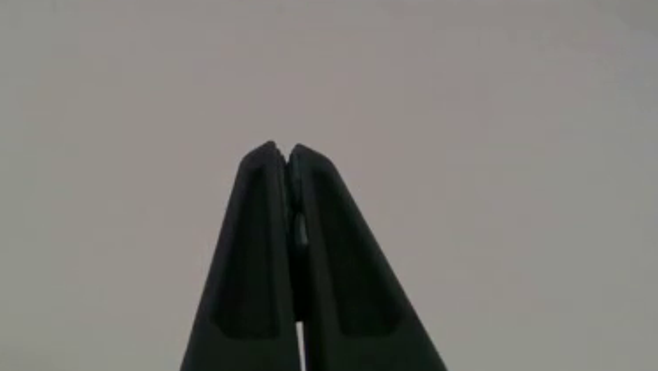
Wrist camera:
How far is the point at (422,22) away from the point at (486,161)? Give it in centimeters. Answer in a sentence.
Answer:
The vector from the point at (422,22) to the point at (486,161) has a length of 21.0 cm.
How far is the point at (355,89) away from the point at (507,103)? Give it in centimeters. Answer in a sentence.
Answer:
The vector from the point at (355,89) to the point at (507,103) has a length of 13.1 cm.
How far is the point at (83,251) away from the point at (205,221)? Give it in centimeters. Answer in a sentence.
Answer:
The vector from the point at (83,251) to the point at (205,221) has a length of 8.3 cm.
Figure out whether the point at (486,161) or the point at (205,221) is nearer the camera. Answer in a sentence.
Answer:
Between the point at (486,161) and the point at (205,221), the nearer to the camera turns out to be the point at (205,221).
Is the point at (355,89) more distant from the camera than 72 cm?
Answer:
no
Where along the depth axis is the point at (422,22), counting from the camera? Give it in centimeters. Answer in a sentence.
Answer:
The depth at the point at (422,22) is 61.1 cm.
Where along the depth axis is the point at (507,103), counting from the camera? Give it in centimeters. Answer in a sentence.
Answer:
Measured from the camera, the point at (507,103) is 52.4 cm away.
